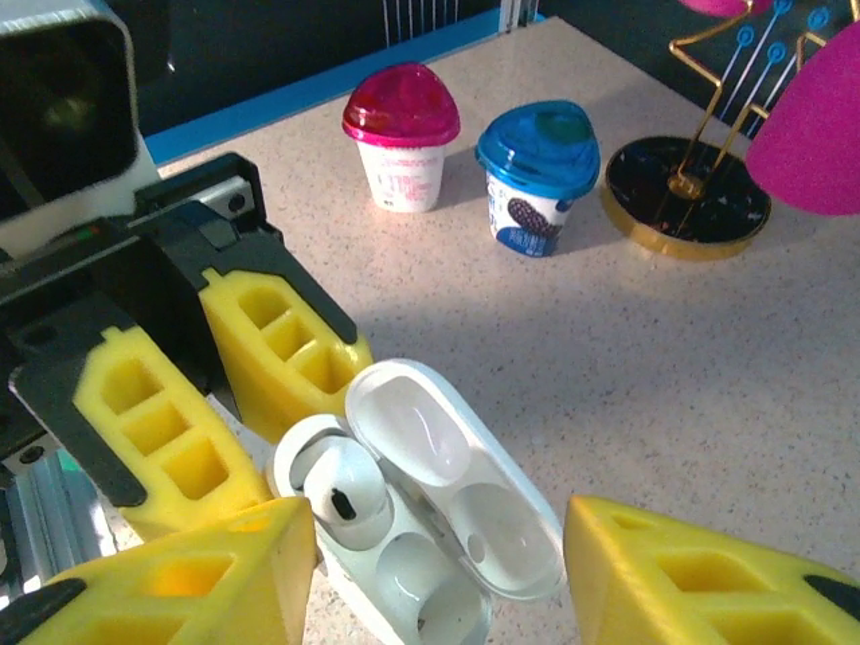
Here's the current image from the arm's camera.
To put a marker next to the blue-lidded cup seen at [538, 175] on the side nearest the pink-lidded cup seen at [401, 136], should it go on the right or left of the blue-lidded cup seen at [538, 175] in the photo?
left
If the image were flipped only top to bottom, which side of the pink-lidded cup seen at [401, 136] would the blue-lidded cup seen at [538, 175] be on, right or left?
right
